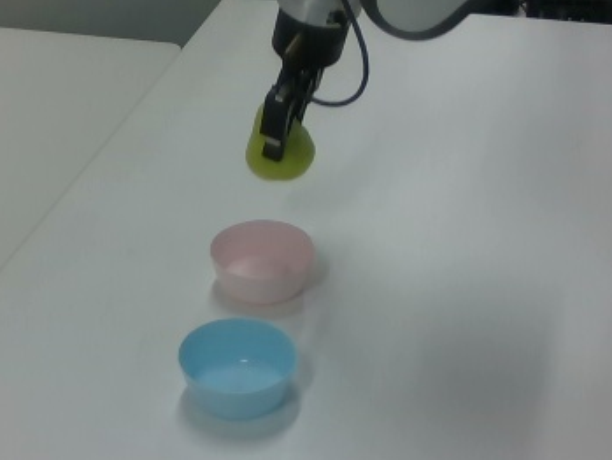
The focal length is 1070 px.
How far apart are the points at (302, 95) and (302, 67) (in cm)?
4.2
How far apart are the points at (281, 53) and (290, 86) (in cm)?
3.5
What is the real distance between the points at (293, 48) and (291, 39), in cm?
0.9
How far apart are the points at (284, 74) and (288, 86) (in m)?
0.01
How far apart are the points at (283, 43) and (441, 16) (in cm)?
21.0
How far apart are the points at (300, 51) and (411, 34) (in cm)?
16.5
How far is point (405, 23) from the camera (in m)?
0.92
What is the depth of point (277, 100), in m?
1.10
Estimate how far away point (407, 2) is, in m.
0.91
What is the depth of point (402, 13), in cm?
91.7
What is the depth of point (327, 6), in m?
1.03
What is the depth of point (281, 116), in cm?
110.9
